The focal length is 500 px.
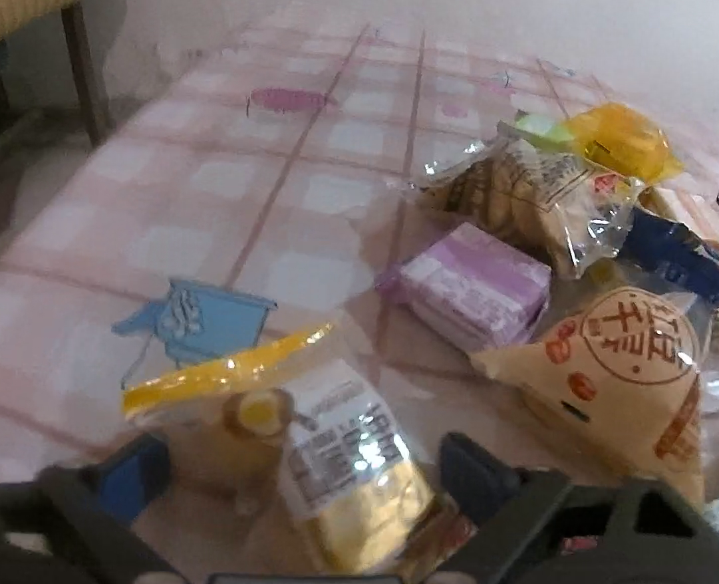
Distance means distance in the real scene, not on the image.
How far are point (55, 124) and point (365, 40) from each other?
37.97 inches

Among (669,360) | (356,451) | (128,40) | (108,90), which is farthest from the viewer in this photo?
(108,90)

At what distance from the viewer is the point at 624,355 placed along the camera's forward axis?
5.53 inches

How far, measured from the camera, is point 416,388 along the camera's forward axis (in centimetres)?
17.2

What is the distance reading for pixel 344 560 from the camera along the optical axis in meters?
0.098

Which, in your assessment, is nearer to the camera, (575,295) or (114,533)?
(114,533)

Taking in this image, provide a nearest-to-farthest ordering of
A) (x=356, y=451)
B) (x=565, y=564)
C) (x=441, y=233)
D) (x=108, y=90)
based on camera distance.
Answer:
1. (x=565, y=564)
2. (x=356, y=451)
3. (x=441, y=233)
4. (x=108, y=90)

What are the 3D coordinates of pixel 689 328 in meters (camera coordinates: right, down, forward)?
(0.118, 0.011, 0.146)

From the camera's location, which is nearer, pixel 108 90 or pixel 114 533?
pixel 114 533

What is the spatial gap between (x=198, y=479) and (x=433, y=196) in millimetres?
162

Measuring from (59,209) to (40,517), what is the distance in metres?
0.196

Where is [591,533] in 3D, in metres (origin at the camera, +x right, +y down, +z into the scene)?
(0.045, 0.044, 0.078)

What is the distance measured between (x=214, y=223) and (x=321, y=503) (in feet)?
0.514

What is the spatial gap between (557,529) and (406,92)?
1.133 ft

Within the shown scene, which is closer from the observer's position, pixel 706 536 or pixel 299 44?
pixel 706 536

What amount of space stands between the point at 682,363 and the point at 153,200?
0.785ft

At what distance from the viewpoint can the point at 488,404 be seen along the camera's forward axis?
0.171m

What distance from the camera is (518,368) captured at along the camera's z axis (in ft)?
0.512

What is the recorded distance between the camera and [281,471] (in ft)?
0.342

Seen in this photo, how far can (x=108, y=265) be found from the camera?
194 mm

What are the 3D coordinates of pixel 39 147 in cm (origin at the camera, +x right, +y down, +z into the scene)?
(-79.5, -38.3, 102.2)

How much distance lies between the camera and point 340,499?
0.103 metres

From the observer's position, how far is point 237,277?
0.199m
